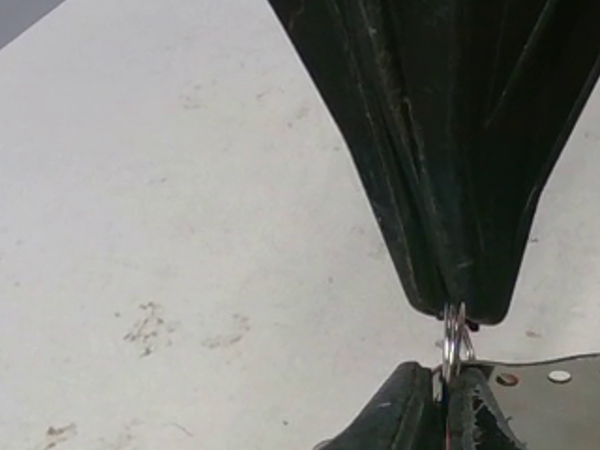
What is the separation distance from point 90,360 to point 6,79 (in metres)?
0.350

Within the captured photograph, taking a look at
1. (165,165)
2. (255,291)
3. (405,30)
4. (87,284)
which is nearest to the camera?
(405,30)

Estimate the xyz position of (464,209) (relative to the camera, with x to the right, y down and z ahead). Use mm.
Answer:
(29, -3, 141)

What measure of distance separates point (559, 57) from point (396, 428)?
0.082 metres

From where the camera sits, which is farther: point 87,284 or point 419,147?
point 87,284

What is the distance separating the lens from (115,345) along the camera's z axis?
0.443 meters

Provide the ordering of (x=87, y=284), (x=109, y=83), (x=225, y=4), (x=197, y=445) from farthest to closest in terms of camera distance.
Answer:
(x=225, y=4)
(x=109, y=83)
(x=87, y=284)
(x=197, y=445)

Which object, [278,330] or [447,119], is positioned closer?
[447,119]

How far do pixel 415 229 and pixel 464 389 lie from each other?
0.036 metres

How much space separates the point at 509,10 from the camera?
0.434 feet

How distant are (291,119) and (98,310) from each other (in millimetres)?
176

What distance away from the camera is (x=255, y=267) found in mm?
453

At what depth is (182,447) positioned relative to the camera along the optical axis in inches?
14.91

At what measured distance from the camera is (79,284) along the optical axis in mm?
489

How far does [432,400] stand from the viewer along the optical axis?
0.132 meters

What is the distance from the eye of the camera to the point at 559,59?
0.150 meters

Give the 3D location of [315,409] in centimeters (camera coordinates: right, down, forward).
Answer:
(0.8, 8.4, 36.9)

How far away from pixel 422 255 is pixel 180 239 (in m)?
0.351

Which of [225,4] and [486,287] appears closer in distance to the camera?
[486,287]

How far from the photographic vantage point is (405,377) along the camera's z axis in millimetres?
132

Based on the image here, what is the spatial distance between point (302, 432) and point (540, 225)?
16.0 cm

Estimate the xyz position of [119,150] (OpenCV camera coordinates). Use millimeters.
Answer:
(-116, -48, 585)

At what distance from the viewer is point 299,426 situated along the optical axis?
0.365m
